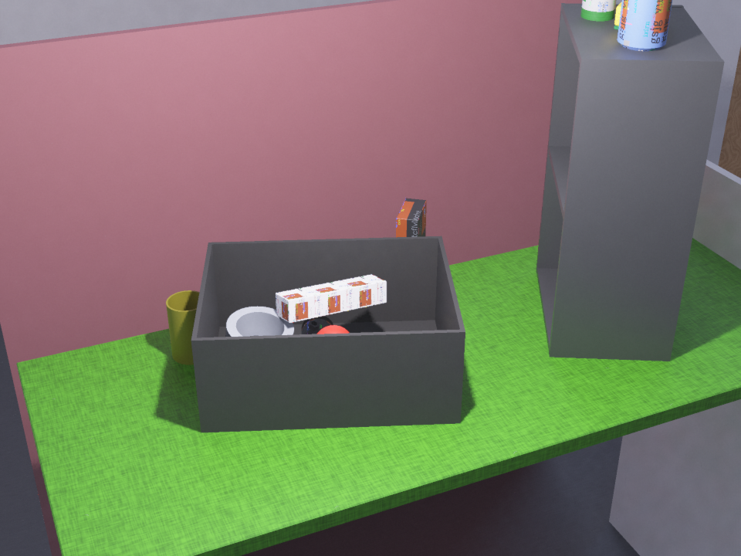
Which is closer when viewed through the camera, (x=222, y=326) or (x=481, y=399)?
(x=481, y=399)

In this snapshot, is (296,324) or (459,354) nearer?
(459,354)

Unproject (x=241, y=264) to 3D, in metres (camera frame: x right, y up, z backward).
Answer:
(-0.223, 0.023, -1.737)

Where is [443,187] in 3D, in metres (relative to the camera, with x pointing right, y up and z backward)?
(0.170, 0.211, -2.345)

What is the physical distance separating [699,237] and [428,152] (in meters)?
0.618

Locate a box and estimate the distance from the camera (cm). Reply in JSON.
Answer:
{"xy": [330, 298], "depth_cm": 160.2}

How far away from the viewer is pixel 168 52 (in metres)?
1.932

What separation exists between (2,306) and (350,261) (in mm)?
770

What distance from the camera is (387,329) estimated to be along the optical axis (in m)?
1.791

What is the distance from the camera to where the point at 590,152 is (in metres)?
1.529

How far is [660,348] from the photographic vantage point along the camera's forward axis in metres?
1.699

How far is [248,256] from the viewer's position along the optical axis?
1730 millimetres

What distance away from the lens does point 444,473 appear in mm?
1467

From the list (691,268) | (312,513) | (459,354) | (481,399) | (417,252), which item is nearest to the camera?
(312,513)

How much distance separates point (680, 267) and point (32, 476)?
193.0cm

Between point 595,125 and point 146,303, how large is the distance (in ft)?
3.571

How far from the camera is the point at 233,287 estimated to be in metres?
1.760

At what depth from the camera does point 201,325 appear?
60.47 inches
